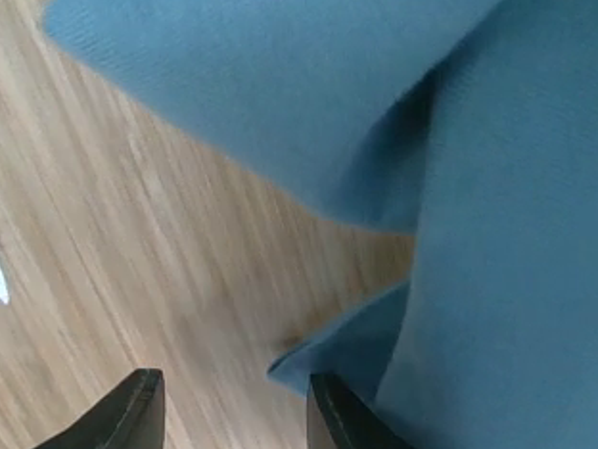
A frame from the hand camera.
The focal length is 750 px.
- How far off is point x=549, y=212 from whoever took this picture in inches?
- 3.9in.
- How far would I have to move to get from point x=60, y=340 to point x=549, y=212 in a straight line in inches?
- 4.4in.
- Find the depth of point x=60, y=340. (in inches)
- 6.5in.
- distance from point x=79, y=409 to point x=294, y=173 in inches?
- 4.3in.
